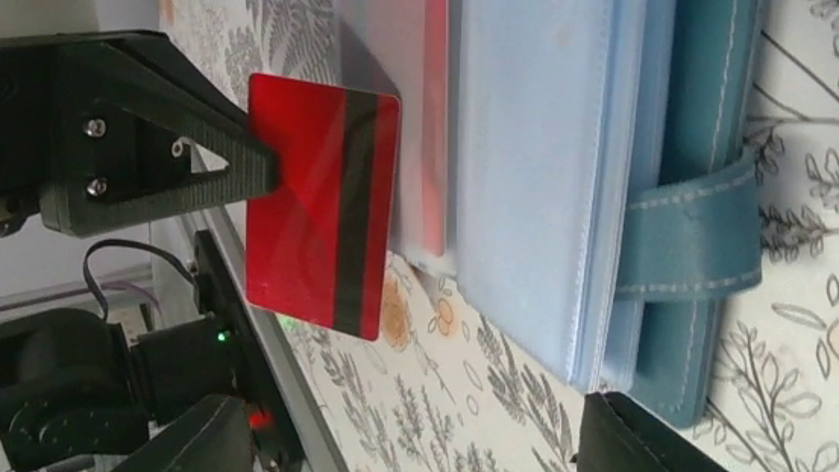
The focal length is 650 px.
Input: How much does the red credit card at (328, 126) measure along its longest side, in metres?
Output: 0.081 metres
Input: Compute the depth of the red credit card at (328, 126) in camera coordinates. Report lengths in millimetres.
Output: 205 millimetres
